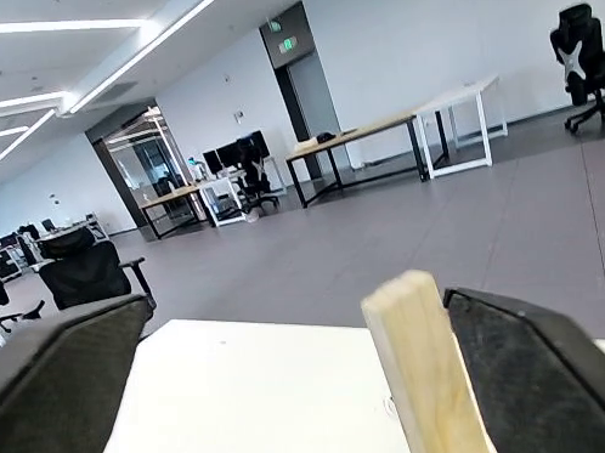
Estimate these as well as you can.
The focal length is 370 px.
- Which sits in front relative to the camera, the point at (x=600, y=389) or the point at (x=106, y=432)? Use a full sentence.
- Of the point at (x=600, y=389) and the point at (x=106, y=432), the camera is closer to the point at (x=600, y=389).
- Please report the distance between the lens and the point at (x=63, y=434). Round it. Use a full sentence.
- The distance from the camera to the point at (x=63, y=434) is 0.06 meters.
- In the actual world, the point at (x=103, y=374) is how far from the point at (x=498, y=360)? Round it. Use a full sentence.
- distance from the point at (x=103, y=374) to the point at (x=498, y=360) is roughly 0.08 meters
